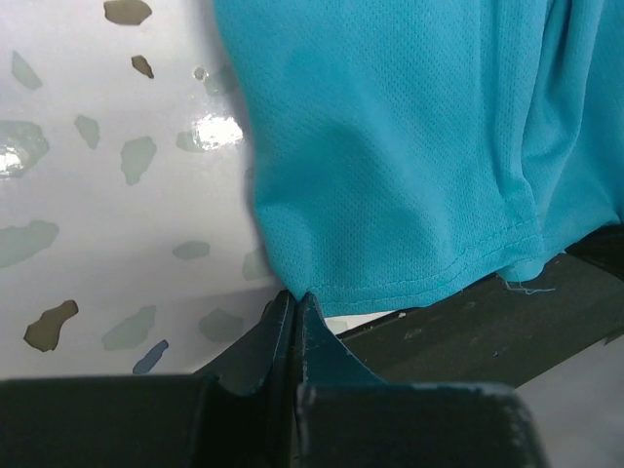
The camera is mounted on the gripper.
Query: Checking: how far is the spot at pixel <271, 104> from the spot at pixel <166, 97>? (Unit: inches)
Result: 1.2
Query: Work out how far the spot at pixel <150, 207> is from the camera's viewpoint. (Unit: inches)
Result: 4.4
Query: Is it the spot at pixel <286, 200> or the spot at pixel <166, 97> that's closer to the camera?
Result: spot at pixel <166, 97>
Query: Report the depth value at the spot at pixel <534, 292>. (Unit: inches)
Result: 9.2
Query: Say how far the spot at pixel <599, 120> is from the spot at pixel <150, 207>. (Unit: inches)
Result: 7.8
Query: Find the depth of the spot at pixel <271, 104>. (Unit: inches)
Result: 4.4
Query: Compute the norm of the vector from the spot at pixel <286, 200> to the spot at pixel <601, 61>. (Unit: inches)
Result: 5.8
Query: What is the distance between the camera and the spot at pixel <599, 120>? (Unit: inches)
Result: 7.0
